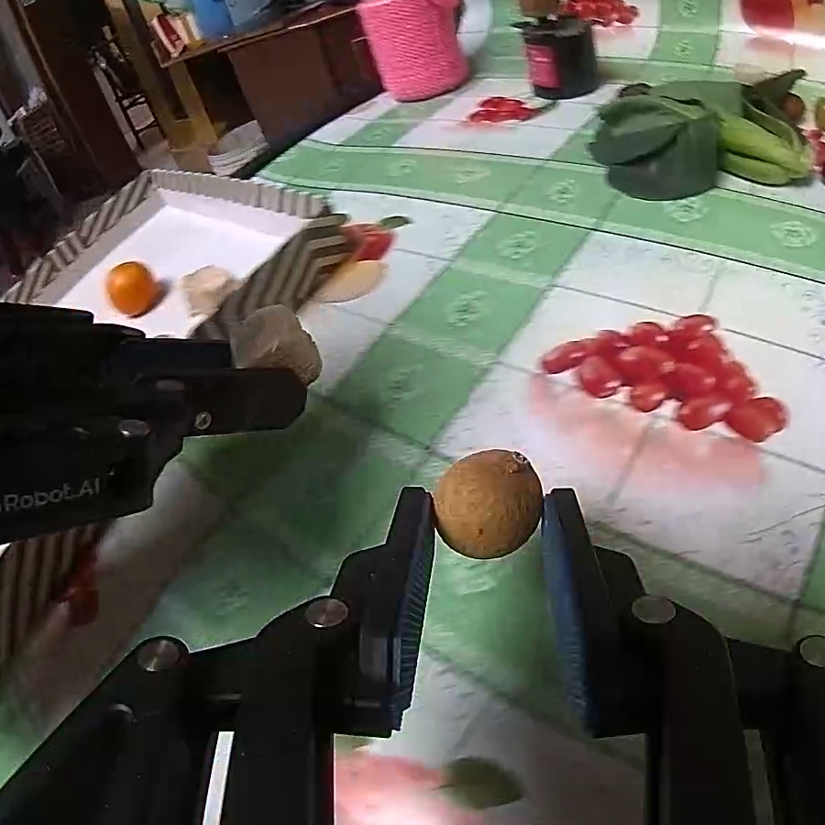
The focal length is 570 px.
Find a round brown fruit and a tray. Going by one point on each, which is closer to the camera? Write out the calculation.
Round brown fruit: pixel (489, 504), depth ~ 11.0 cm
Tray: pixel (286, 270), depth ~ 26.5 cm
Comparison: 11.0 < 26.5
Closer to the camera: round brown fruit
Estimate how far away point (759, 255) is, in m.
0.235
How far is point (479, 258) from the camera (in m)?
0.275
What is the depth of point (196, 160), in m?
2.048
